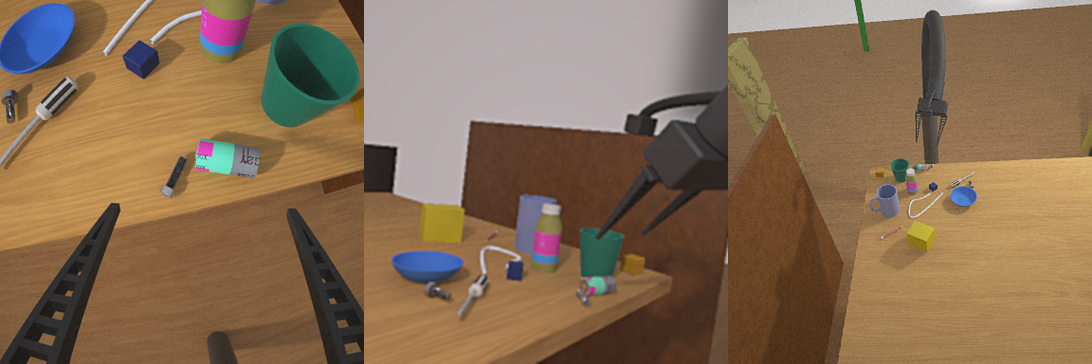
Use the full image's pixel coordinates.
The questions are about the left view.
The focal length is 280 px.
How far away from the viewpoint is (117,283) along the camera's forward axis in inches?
40.17

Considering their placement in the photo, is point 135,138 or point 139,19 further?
point 139,19

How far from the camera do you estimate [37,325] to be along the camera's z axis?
0.075 meters

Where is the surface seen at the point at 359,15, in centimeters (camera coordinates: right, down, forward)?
(48.4, -47.3, 55.9)

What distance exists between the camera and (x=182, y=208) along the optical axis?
0.764ft

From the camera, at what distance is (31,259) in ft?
3.430

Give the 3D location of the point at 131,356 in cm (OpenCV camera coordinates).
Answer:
(-22.2, 70.7, 96.4)

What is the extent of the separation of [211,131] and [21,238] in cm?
20.7

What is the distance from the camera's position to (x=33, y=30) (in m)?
0.267

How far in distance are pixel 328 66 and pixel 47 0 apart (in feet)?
1.153

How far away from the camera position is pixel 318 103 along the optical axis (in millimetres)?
168

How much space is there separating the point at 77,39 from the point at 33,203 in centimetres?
18.4

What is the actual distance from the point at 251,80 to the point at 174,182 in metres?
0.126

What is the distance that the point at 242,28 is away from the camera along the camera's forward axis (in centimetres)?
20.7

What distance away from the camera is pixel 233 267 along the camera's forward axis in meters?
1.016
